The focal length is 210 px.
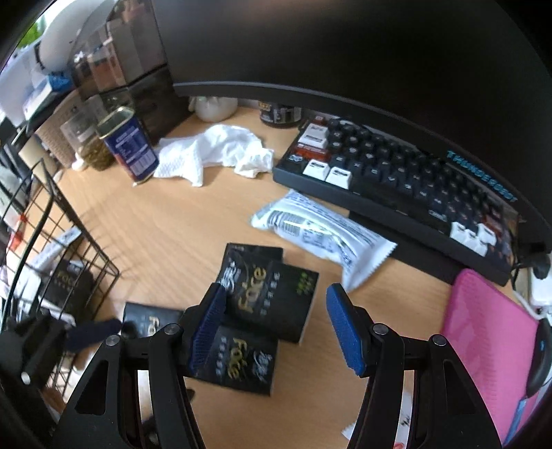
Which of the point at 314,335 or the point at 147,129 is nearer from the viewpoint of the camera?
the point at 314,335

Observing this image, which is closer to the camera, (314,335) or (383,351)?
(383,351)

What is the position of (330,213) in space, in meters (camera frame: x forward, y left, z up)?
(0.168, -0.045, 0.015)

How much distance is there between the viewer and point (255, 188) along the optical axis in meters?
0.219

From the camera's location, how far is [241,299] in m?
0.121

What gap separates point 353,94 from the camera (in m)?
0.103

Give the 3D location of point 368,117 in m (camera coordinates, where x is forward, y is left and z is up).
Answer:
(0.111, -0.059, 0.072)

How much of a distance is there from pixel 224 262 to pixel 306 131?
173 mm

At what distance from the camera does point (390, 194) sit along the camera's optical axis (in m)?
0.177

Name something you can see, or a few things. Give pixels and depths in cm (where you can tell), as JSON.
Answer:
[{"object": "dark curved monitor", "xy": [345, 51]}, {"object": "black keyboard", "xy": [396, 179], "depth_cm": 18.2}, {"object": "pink mat", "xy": [490, 344]}]

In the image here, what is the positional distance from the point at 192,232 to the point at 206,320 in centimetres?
12.7

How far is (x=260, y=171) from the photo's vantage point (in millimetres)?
225

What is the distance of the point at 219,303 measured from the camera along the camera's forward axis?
4.13 inches

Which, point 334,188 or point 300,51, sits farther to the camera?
point 334,188

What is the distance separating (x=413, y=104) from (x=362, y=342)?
12.5 cm

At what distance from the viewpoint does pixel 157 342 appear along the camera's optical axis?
0.208 feet

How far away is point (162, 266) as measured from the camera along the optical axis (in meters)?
0.179

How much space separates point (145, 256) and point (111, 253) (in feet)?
0.180
